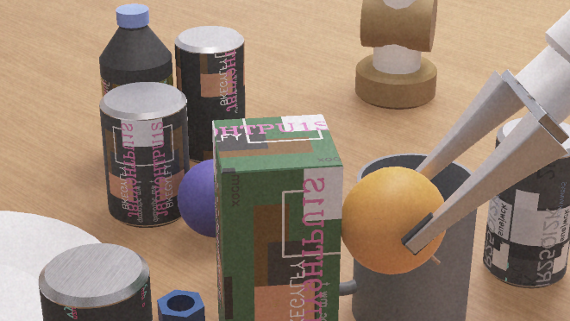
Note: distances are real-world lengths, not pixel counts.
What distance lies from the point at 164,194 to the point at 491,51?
55.5cm

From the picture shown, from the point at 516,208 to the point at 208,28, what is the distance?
36.2 cm

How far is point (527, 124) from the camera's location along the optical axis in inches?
20.90

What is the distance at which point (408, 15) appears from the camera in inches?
41.68

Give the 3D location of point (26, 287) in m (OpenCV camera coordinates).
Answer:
(-0.203, 0.100, 0.791)

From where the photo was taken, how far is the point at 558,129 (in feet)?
1.736

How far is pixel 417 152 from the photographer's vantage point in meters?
1.010

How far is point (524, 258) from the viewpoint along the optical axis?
78.4 cm

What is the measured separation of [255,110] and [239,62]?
6.08 inches

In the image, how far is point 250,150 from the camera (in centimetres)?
58.3

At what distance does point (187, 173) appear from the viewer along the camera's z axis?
0.848m

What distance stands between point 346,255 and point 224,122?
262 mm

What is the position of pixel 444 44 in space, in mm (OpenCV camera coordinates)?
(201, -146, 1274)

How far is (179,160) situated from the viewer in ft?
2.831

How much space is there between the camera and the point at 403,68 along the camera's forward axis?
1094 millimetres

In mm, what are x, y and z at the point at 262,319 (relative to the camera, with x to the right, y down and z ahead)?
(-14, 96, 608)
